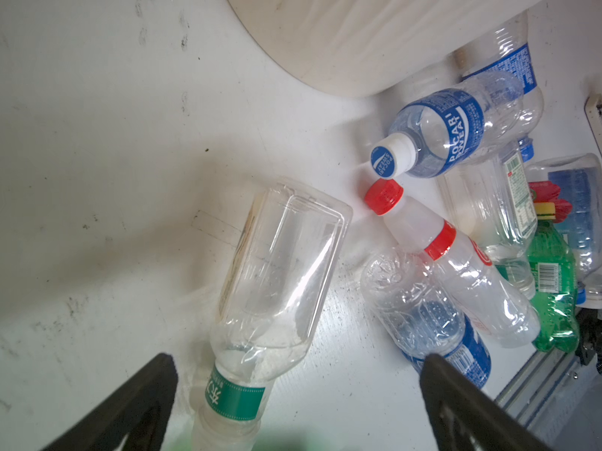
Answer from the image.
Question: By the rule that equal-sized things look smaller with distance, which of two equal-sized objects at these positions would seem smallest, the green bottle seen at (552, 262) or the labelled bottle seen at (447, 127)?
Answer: the green bottle

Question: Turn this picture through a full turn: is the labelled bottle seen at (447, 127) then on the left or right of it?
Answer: right

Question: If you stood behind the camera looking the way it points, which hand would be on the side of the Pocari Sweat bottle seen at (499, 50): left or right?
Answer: right

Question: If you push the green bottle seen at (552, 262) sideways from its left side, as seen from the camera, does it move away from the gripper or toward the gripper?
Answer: away from the gripper

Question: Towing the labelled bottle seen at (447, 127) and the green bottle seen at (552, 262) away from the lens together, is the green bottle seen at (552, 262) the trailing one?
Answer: no

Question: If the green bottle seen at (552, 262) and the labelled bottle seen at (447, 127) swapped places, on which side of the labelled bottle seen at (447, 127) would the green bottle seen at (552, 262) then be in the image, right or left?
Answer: left

